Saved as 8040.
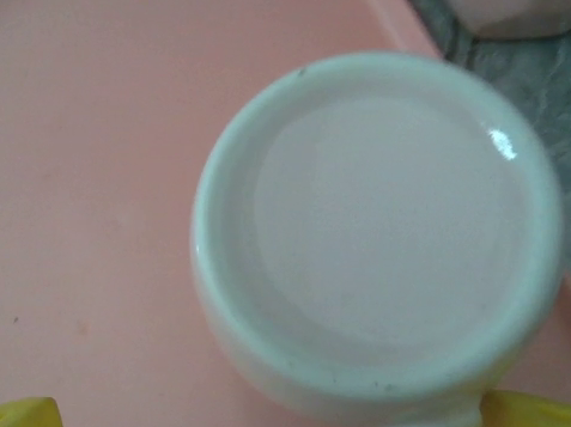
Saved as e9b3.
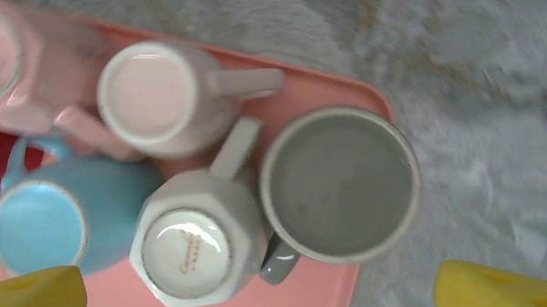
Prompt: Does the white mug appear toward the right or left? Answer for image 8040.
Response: Right.

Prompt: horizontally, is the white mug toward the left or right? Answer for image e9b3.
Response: Left.

